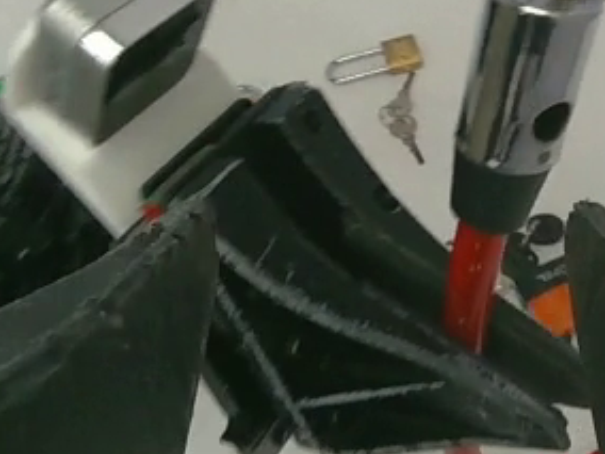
If I'm looking through this camera, how far away is the spot at x=303, y=382 in centimeters?
Answer:
25.2 cm.
Between the spot at x=510, y=222 and the spot at x=393, y=408, how far is it in centimeters?
Answer:
8.0 cm.
How far are the spot at x=446, y=33 and the spot at x=152, y=438 from each other in centimeters?
Answer:
56.4 cm.
For this image, determine the depth of the spot at x=152, y=438. Answer in centimeters.
Answer:
11.6 cm.
Tell me which of the spot at x=118, y=346 and the spot at x=393, y=408 is more distant from the lens.
Answer:
The spot at x=393, y=408.
what depth is the spot at x=476, y=75 at
Answer in centimeters.
Answer:
17.6 cm.
